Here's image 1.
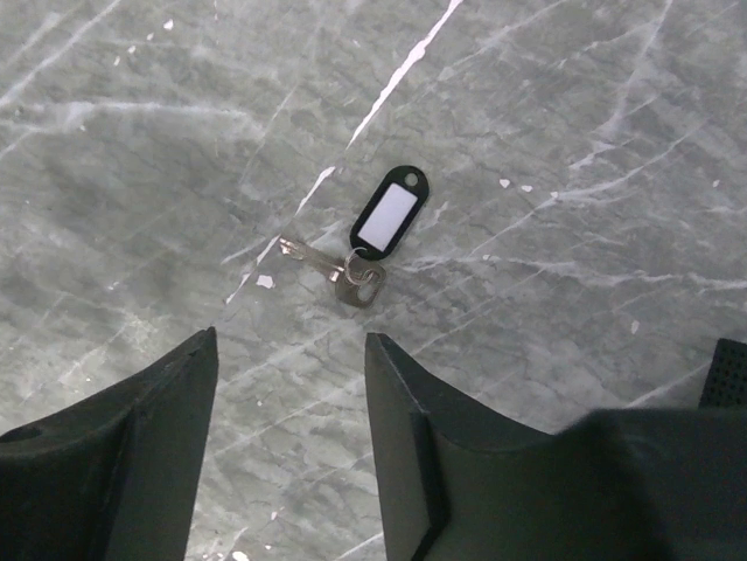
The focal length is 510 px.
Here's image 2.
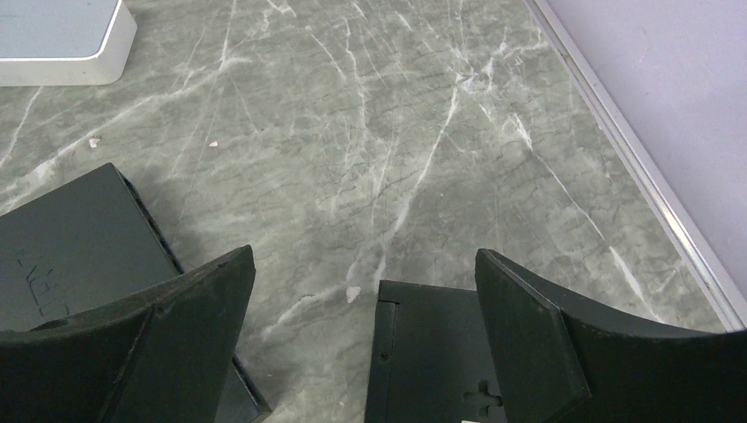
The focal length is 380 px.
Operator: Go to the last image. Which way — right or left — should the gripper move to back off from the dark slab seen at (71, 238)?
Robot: right
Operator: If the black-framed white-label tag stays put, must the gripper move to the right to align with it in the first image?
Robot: yes
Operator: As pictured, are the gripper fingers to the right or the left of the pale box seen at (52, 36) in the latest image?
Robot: right
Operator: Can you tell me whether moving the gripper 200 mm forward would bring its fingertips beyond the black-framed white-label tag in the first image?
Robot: yes
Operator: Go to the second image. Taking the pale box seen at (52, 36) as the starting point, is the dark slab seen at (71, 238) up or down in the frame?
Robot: down
